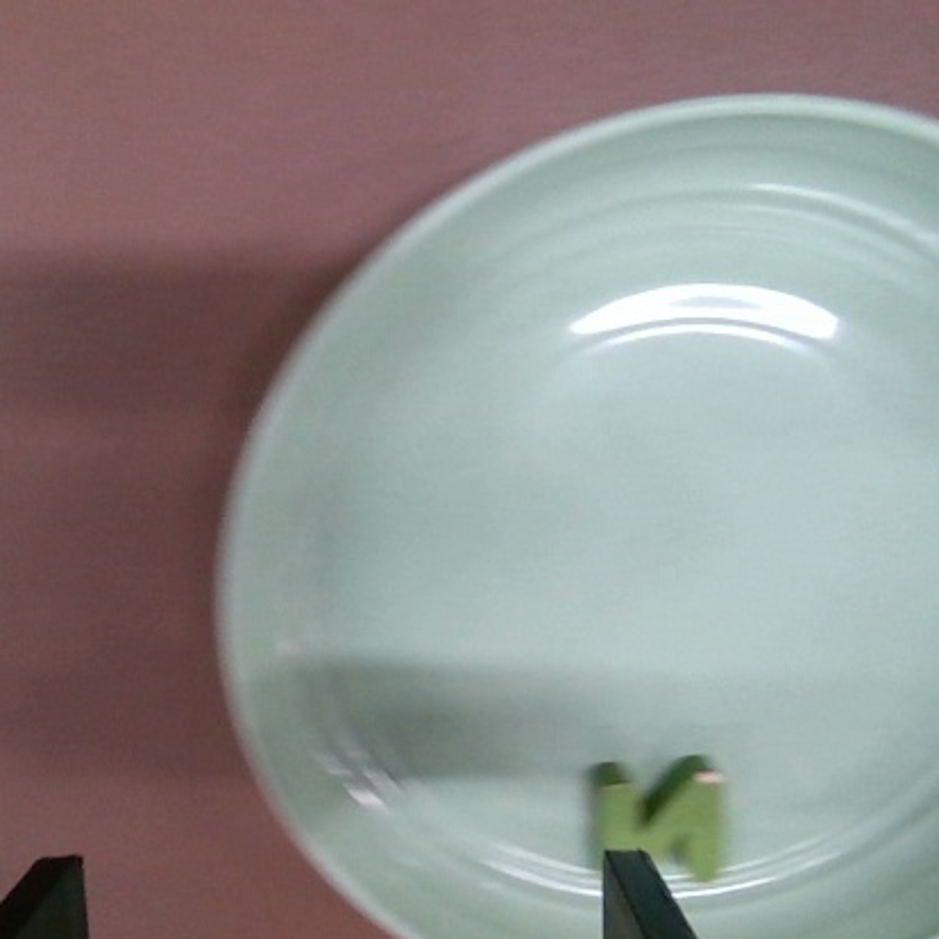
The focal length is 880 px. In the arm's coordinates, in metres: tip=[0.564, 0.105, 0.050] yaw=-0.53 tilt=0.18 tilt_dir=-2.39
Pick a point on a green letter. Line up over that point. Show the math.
Green letter: at (663, 813)
Where the gripper would land: (361, 760)
Error right in the picture ≈ 0.071 m
Error up in the picture ≈ -0.016 m
Picture right, in the arm's axes = (cos(yaw), sin(yaw)) = (cos(-0.53), sin(-0.53)) = (0.863, -0.506)
Picture up, in the arm's axes = (-sin(yaw), cos(yaw)) = (0.506, 0.863)
Move = error right · picture right + error up · picture up = 0.071 · (0.863, -0.506) + (-0.016) · (0.506, 0.863) = (0.053, -0.050) m
New position = tip + move = (0.564, 0.105) + (0.053, -0.050) = (0.617, 0.055) m
Length of the move = √(0.053² + (-0.050)²) = 0.073 m
Lined up before the move (within 0.02 m)? 0.073 ≥ 0.02, so no
